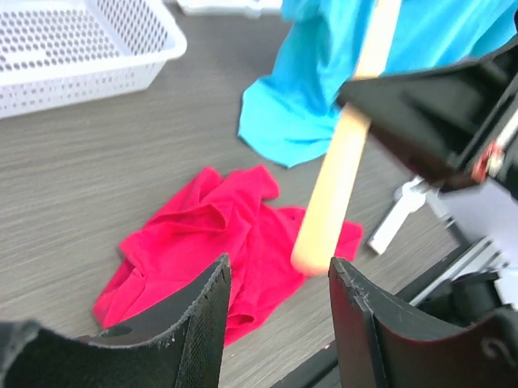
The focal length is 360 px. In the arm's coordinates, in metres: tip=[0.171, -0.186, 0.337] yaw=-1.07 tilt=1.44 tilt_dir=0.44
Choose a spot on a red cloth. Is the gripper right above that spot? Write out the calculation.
Red cloth: pixel (219, 215)
Spot straight below the gripper: (162, 372)
Error right in the picture ≈ 0.029 m
Error up in the picture ≈ 0.179 m
Picture right, in the arm's axes = (cos(yaw), sin(yaw)) = (cos(-1.07), sin(-1.07)) = (0.480, -0.877)
Picture up, in the arm's axes = (-sin(yaw), cos(yaw)) = (0.877, 0.480)
Move = error right · picture right + error up · picture up = 0.029 · (0.480, -0.877) + 0.179 · (0.877, 0.480) = (0.171, 0.060) m
Goal = tip + move = (0.171, -0.186) + (0.171, 0.060) = (0.342, -0.126) m
Length of the move = √(0.171² + 0.060²) = 0.181 m
Lined up (within 0.02 m)? 0.181 ≥ 0.02, so no
